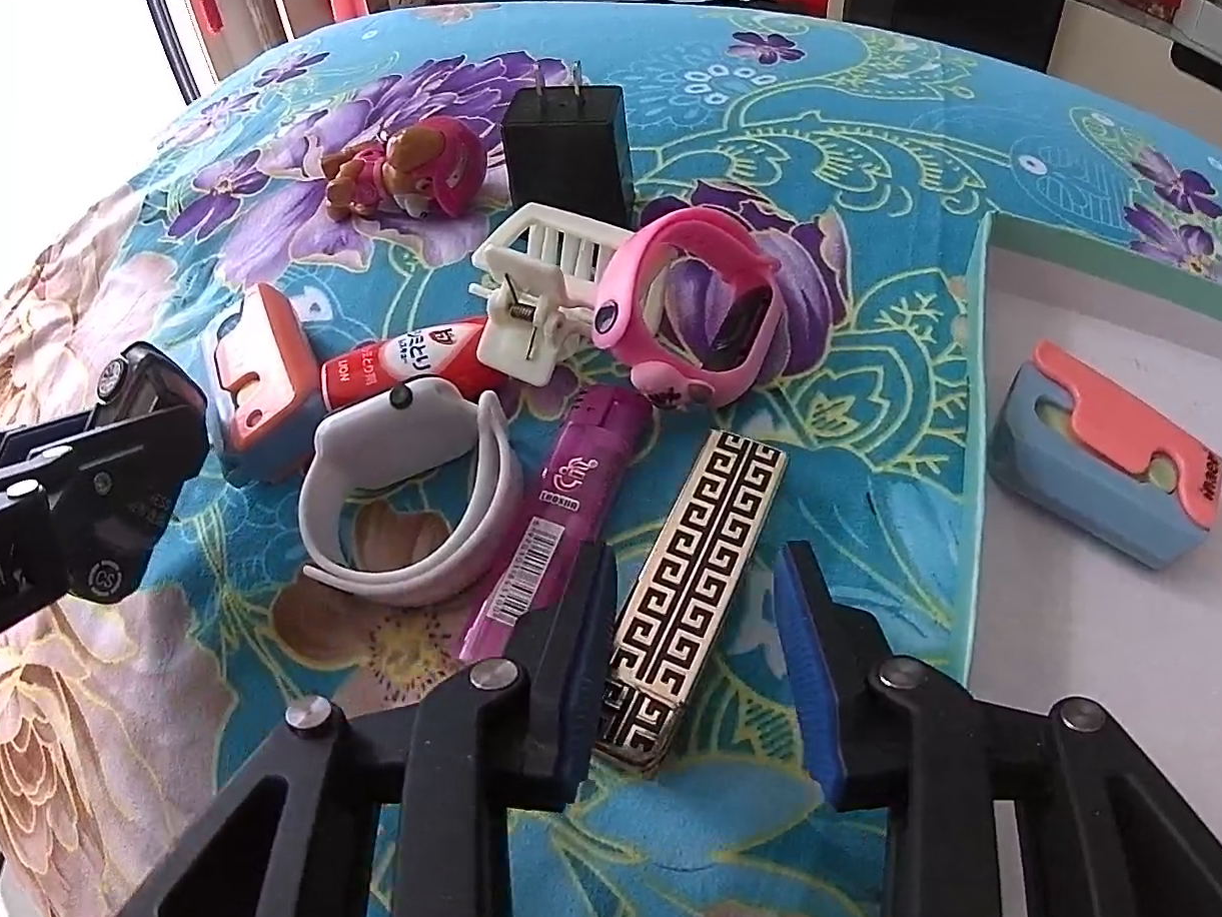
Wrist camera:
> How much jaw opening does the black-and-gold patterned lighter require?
Around 2.2 cm.
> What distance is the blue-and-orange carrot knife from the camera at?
Around 13.0 cm.
